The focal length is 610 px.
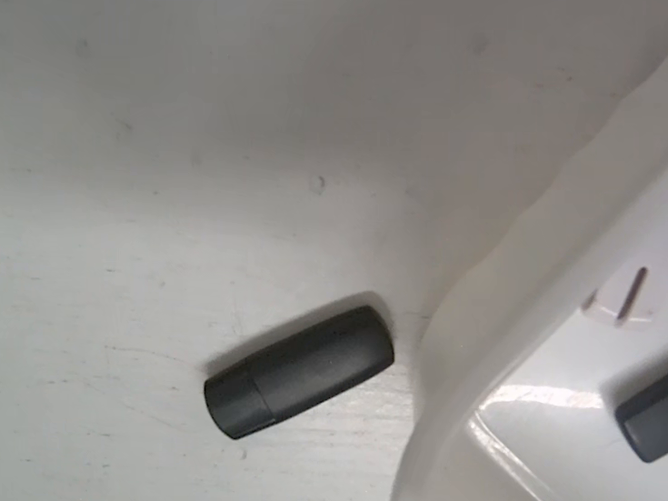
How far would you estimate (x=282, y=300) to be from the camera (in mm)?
160

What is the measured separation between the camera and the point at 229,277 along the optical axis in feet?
0.519

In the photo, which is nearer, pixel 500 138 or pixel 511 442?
pixel 500 138

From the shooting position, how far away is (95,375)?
0.166 metres

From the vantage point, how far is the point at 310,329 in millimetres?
158

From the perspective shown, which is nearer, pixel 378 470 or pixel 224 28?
pixel 224 28

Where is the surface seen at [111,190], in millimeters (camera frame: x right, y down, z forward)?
(-55, -13, 153)

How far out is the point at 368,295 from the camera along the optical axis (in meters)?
0.159

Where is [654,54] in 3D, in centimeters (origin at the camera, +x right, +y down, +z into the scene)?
(7.0, -3.9, 14.2)

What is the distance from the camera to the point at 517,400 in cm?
16.6

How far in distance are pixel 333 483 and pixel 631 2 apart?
0.439 feet

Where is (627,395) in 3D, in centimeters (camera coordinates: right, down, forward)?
(8.0, 3.8, 16.4)

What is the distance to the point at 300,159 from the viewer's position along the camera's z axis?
150mm

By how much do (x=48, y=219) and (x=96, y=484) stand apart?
0.247 feet

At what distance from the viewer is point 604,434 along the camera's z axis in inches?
6.61

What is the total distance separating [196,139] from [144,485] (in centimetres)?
9.7

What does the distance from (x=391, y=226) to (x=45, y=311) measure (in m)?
0.093

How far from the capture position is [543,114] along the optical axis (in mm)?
146

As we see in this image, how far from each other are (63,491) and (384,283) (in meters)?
0.114

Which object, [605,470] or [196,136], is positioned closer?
[196,136]

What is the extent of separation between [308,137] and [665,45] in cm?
8.0
